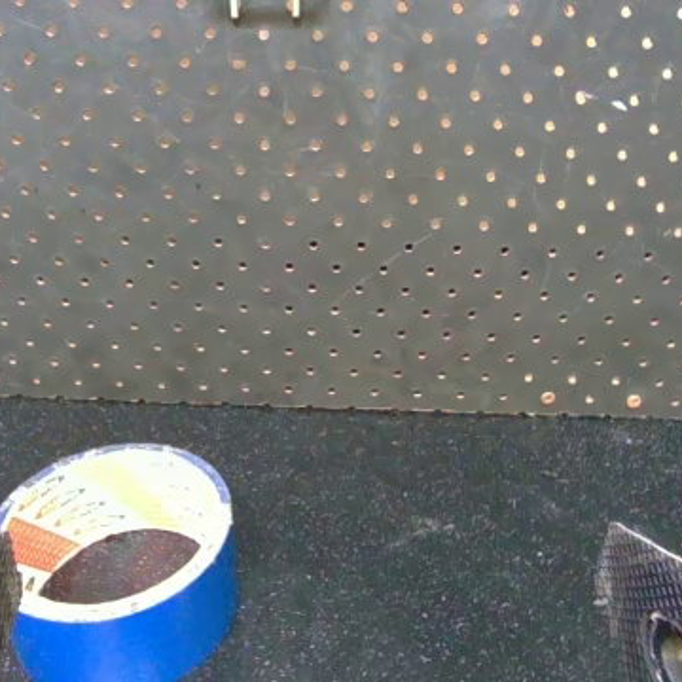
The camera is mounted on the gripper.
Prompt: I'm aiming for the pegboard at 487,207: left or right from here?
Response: right

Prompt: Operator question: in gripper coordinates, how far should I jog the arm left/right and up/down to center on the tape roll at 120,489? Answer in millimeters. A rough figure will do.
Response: 89 to the left and 116 down

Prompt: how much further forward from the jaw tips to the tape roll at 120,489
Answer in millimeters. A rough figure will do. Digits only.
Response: 142

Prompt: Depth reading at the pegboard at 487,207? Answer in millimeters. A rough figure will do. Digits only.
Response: 323

